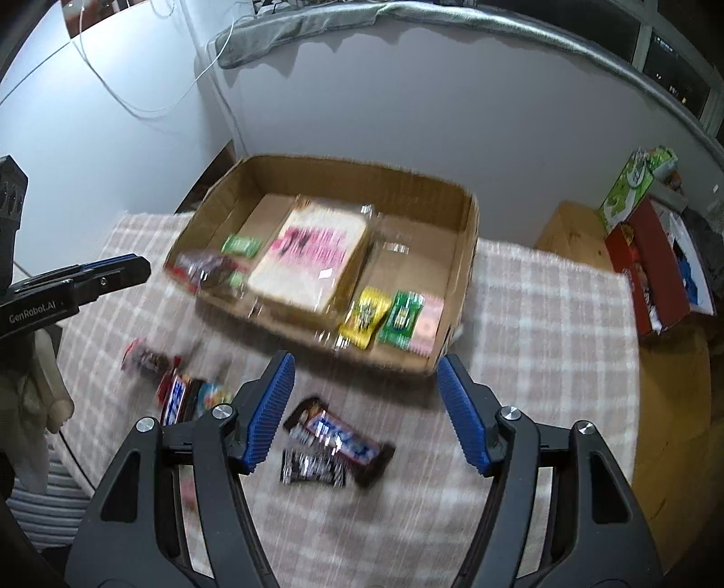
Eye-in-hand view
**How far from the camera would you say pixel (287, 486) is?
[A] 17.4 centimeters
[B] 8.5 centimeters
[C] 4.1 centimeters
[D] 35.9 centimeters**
A

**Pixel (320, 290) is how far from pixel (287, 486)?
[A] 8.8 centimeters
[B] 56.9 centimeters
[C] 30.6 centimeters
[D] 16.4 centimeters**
D

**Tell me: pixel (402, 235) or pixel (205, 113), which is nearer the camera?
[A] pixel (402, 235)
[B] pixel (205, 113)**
A

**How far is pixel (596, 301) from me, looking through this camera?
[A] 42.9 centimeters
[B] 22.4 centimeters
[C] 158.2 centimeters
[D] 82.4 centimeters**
B

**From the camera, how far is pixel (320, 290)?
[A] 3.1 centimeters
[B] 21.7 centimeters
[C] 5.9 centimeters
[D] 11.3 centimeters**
B

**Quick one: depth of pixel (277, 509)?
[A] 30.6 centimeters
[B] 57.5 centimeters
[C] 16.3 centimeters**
C

